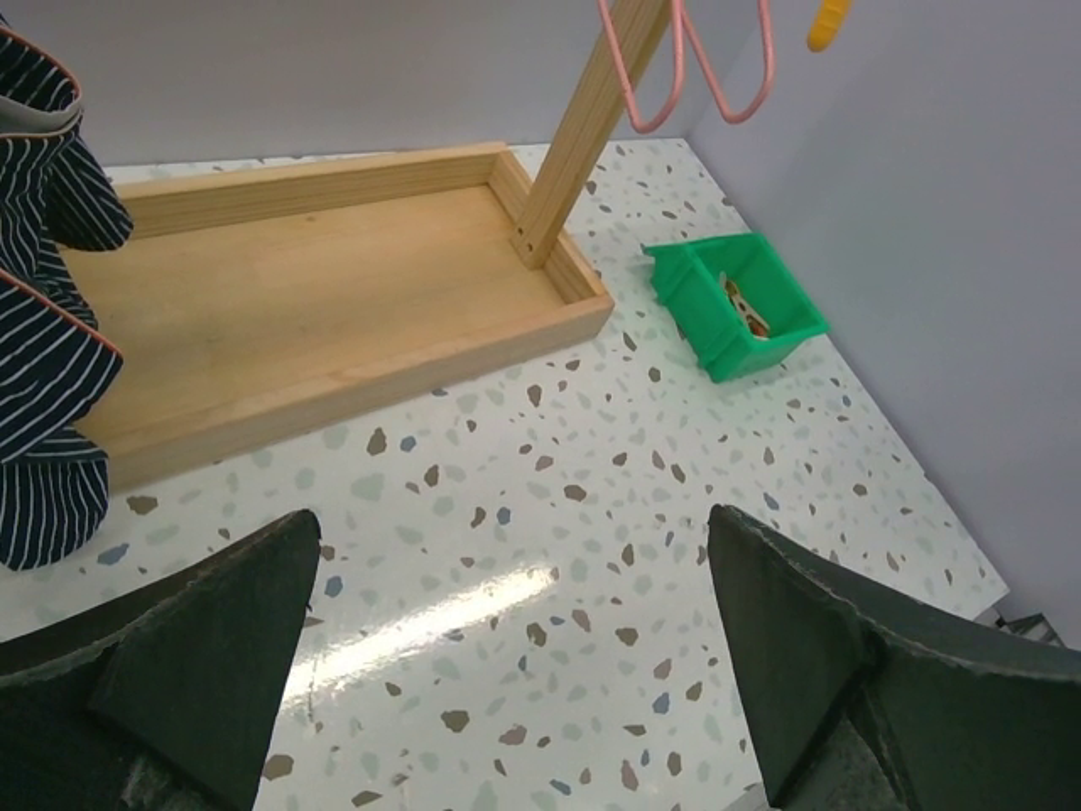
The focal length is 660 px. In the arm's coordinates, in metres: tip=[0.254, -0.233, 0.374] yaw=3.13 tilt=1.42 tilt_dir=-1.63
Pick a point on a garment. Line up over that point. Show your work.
Garment: pixel (58, 364)
Spot straight below the gripper: (360, 728)
Gap right in the picture ≈ -0.156 m
Gap up in the picture ≈ 0.099 m
Picture right, in the arm's axes = (cos(yaw), sin(yaw)) = (cos(3.13), sin(3.13)) = (-1.000, 0.012)
Picture up, in the arm's axes = (-sin(yaw), cos(yaw)) = (-0.012, -1.000)
Move = gap right · picture right + gap up · picture up = -0.156 · (-1.000, 0.012) + 0.099 · (-0.012, -1.000) = (0.155, -0.101) m
Target = tip + move = (0.254, -0.233) + (0.155, -0.101) = (0.409, -0.334) m
Distance to move = √(0.155² + (-0.101)²) = 0.185 m
Lined up before moving (within 0.02 m)? 0.185 ≥ 0.02, so no
